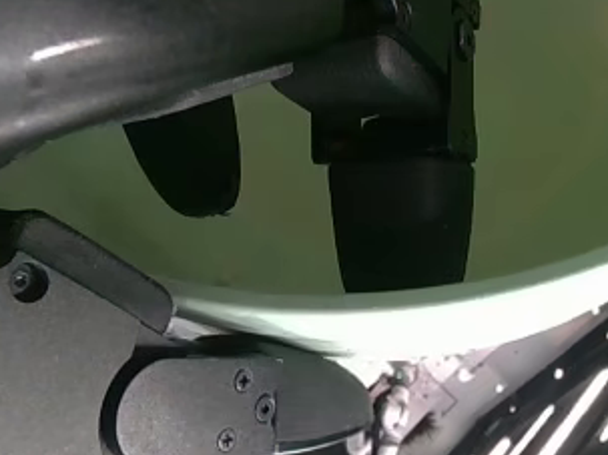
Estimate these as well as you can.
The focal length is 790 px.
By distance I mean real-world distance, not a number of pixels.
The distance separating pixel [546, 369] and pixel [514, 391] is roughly 0.315 meters.
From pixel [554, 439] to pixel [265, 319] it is 6.393 meters.
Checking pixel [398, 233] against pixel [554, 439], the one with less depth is pixel [398, 233].
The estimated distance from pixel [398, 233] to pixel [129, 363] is 0.055 meters.
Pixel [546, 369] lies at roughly 6.152 meters from the camera.
